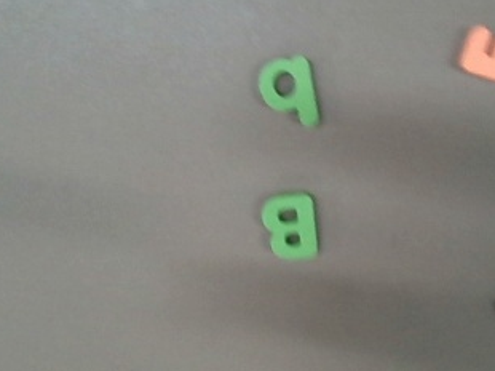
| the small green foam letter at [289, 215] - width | 23mm |
